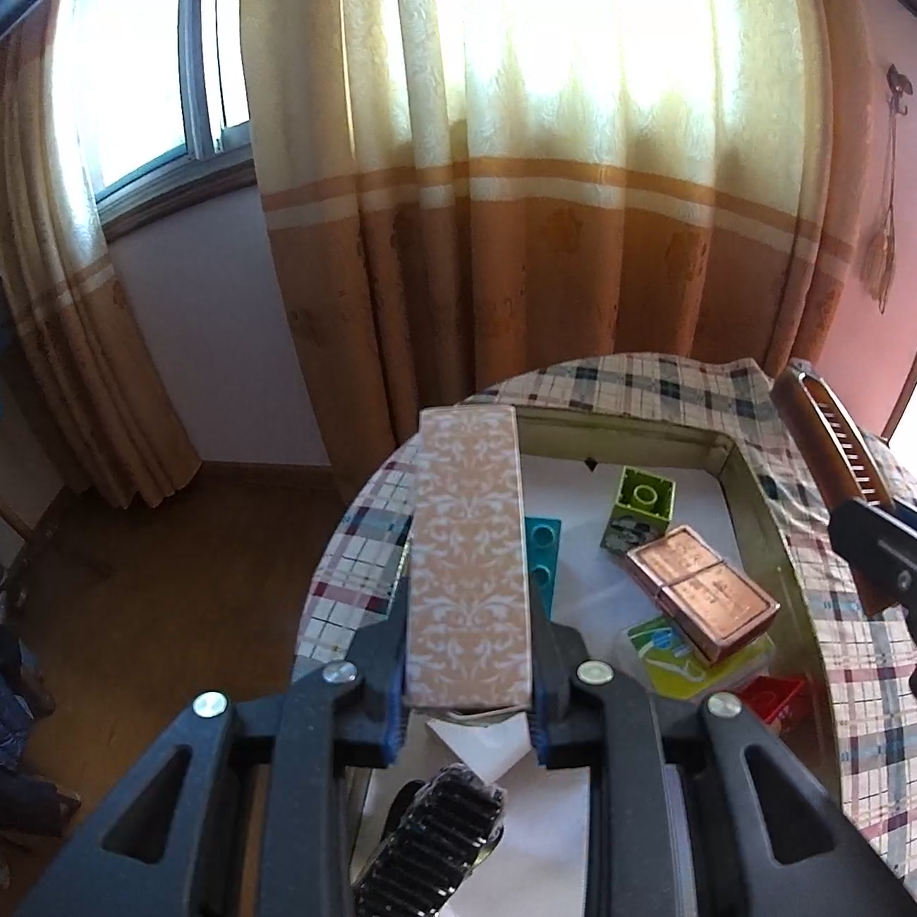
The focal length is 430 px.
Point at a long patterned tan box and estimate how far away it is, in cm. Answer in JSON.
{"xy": [470, 565], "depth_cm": 8.9}
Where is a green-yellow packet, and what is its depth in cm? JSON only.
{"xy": [671, 653], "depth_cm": 16.4}
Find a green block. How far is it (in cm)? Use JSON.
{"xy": [642, 505], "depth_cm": 20.9}
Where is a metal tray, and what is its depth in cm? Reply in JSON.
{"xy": [773, 537], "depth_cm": 19.2}
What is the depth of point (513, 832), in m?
0.132
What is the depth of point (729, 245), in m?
0.516
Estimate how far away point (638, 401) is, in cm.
35.3
